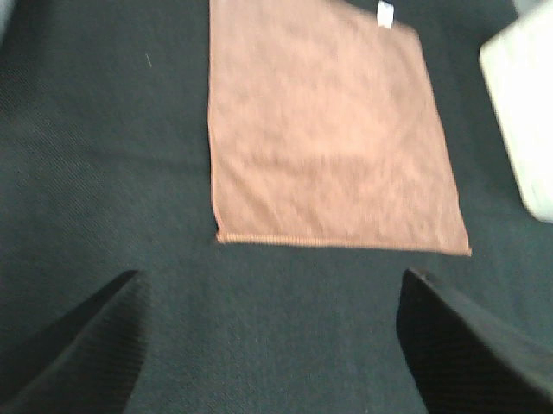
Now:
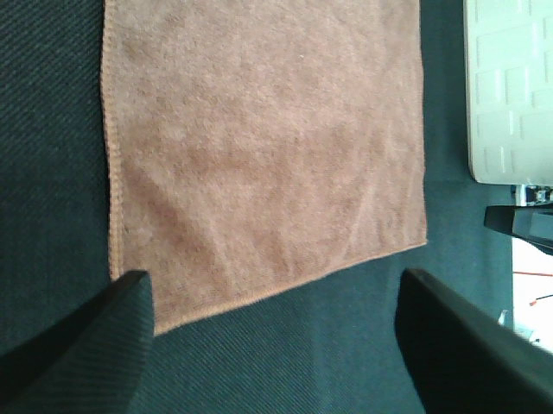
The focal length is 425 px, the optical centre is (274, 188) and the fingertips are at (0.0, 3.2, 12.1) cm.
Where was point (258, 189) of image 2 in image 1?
[297, 181]
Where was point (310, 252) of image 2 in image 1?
[341, 225]
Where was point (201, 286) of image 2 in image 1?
[261, 223]
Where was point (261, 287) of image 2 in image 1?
[302, 235]
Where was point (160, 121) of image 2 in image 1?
[236, 139]
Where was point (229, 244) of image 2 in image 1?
[278, 206]
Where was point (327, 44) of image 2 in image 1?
[345, 110]
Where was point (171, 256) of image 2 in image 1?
[243, 202]
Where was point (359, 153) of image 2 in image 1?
[381, 173]
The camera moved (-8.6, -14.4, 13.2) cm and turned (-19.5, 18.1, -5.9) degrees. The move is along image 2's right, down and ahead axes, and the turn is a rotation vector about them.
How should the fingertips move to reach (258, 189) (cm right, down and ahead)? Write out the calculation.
Same point in image 1: (297, 181)
Lens distortion: small
Without the rotation = (297, 181) rotated by (19.5, -18.1, 5.9) degrees = (165, 21)
Parallax in y = 21 - 189 = -168 px
Pixels from centre = 21 - 188 = -167 px
Depth = (focal length × move down - pixels from centre × move ahead) / parallax = (425 × (-14.4) - (-167) × 13.2) / (-168) = (-6120 - (-2204.4)) / (-168) = -3915.6 / (-168) = 23.3 cm
Right of the camera = (x - centre x) × depth / focal length = (258 - 274) × 23.3 / 425 = -0.9 cm
Down from the camera = (y - centre y) × depth / focal length = (189 - 188) × 23.3 / 425 = 0.1 cm
From the fingertips = (right, down, depth) - fingertips = (-0.9, 0.1, 23.3) - (0.0, 3.2, 12.1) = (-0.9, -3.1, 11.2) cm
Would the fingertips close on that exact spot? no
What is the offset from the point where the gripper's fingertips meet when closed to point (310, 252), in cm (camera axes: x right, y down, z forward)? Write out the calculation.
Same point in image 1: (341, 225)
Lens distortion: small
Without the rotation = (341, 225) rotated by (19.5, -18.1, 5.9) degrees = (208, 77)
Parallax in y = 77 - 252 = -175 px
Pixels from centre = 77 - 188 = -111 px
Depth = (focal length × move down - pixels from centre × move ahead) / parallax = (425 × (-14.4) - (-111) × 13.2) / (-175) = (-6120 - (-1465.2)) / (-175) = -4654.8 / (-175) = 26.6 cm
Right of the camera = (x - centre x) × depth / focal length = (310 - 274) × 26.6 / 425 = 2.3 cm
Down from the camera = (y - centre y) × depth / focal length = (252 - 188) × 26.6 / 425 = 4.0 cm
From the fingertips = (right, down, depth) - fingertips = (2.3, 4.0, 26.6) - (0.0, 3.2, 12.1) = (2.3, 0.8, 14.5) cm
Would the fingertips close on that exact spot? no
